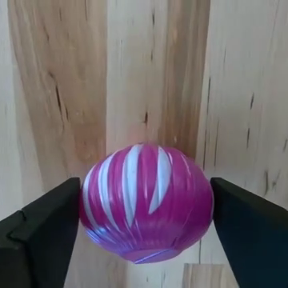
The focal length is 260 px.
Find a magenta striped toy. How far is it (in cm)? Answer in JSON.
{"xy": [145, 202], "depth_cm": 8.5}
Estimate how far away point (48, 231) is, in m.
0.070
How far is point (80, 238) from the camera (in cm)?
14.2
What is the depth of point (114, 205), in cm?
8.7
